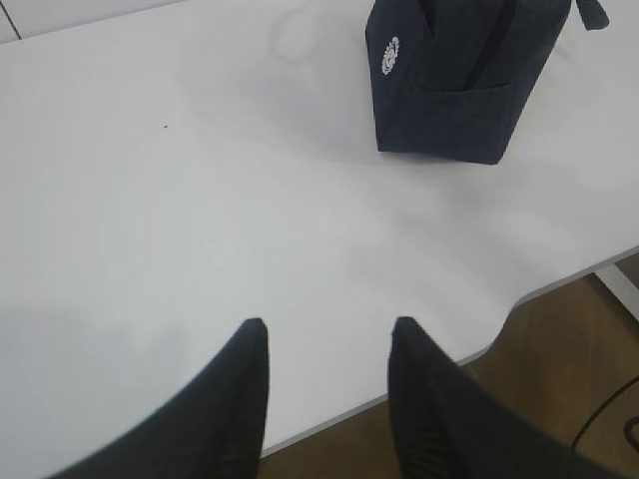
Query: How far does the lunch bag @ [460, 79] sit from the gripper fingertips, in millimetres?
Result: 341 millimetres
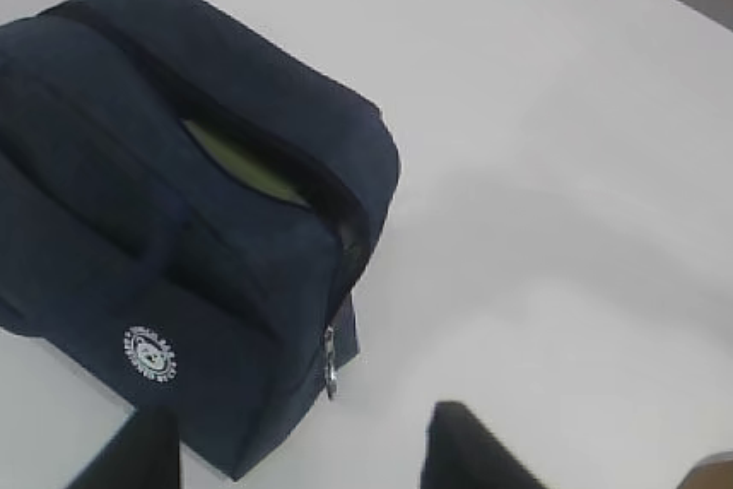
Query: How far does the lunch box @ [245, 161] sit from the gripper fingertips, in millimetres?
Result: 281 millimetres
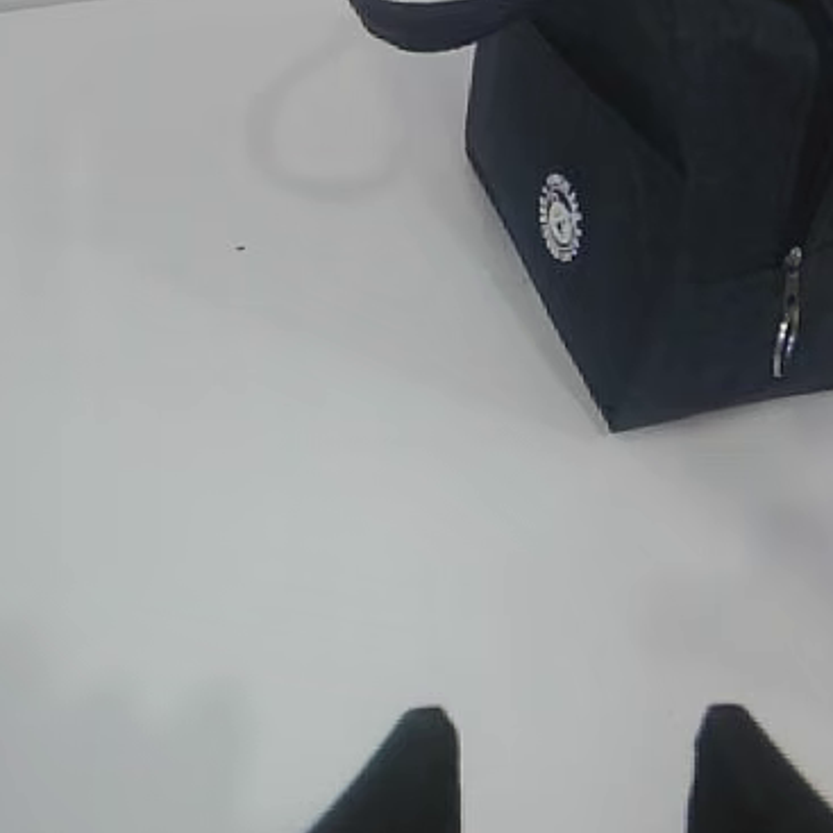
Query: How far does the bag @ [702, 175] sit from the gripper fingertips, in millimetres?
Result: 294 millimetres
